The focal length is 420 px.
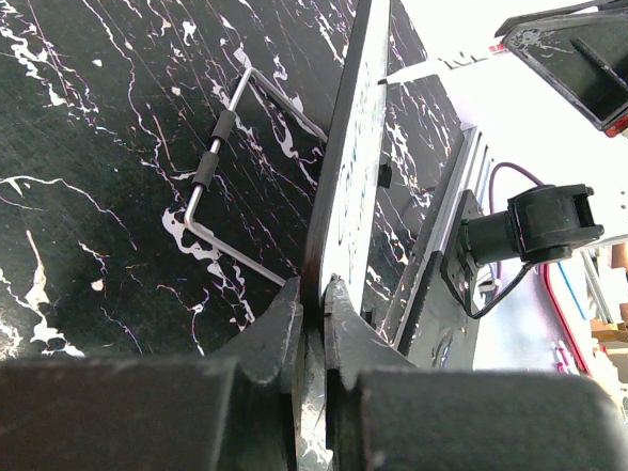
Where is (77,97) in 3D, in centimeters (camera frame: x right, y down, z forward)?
(-12.5, -7.3, 21.9)

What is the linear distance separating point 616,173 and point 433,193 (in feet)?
1.51

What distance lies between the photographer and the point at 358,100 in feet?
0.52

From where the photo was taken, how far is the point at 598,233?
1.458 ft

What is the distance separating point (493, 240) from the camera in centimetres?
52.5

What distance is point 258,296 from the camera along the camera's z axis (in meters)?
0.28

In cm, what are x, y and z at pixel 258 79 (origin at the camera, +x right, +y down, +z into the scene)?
(-4.4, -12.5, 33.4)

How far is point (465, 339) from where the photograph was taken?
49.7 cm

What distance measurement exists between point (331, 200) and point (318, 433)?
21.8cm

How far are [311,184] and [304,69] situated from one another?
11.7cm

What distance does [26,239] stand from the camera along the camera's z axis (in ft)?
0.61

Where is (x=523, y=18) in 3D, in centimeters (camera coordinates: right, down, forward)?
(12.2, -12.6, 23.8)

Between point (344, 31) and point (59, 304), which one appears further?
point (344, 31)

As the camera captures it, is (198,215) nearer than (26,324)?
No

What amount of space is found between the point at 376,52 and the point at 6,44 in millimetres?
179

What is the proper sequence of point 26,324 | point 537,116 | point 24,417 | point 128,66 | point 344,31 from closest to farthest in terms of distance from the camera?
point 24,417 → point 26,324 → point 128,66 → point 344,31 → point 537,116

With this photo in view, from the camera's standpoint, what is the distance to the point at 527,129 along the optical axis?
750 millimetres

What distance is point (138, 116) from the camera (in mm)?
244

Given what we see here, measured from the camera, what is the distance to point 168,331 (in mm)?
225

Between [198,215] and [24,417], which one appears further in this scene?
[198,215]

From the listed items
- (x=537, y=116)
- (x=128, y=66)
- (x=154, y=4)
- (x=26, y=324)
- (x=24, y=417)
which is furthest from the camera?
(x=537, y=116)

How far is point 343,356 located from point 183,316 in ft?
0.57

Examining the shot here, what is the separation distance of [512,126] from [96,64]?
28.40 inches
